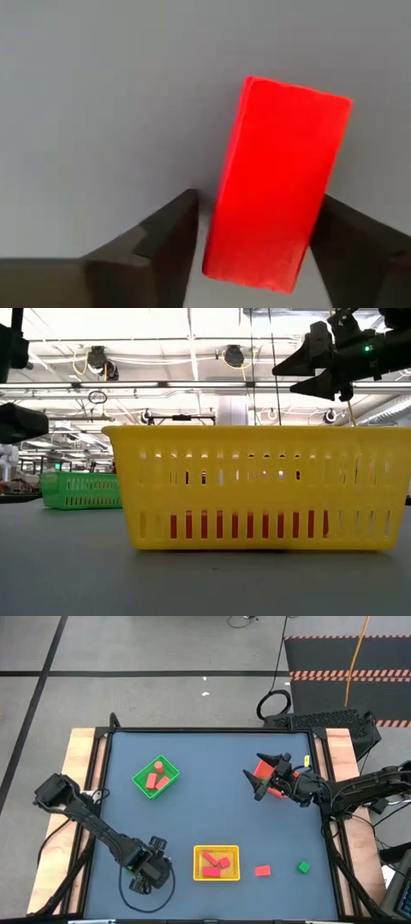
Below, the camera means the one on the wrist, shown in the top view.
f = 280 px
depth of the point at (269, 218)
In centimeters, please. 8.1
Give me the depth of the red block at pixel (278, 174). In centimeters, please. 7.9
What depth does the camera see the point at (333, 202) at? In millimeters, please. 87
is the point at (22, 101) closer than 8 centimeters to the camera No
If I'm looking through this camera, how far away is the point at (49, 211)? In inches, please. 4.8
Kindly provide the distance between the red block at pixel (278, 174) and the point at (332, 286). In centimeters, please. 3.8
